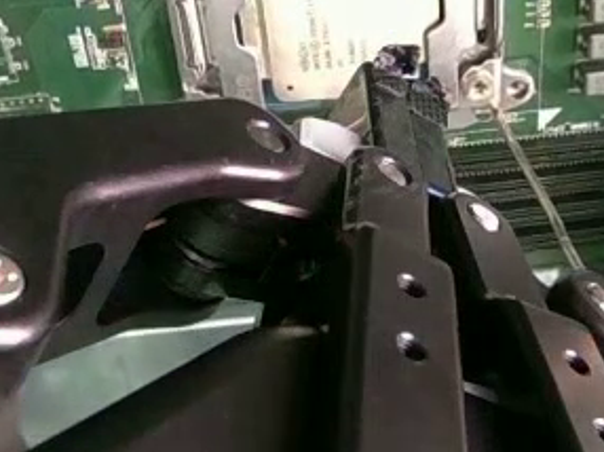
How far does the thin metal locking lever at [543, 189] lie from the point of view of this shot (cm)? 24.1
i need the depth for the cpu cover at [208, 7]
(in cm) 20.0
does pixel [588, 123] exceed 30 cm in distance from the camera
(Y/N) N
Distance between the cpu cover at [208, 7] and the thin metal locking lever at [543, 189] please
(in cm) 11.0
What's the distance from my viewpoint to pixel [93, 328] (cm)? 10.1
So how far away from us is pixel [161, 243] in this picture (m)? 0.110
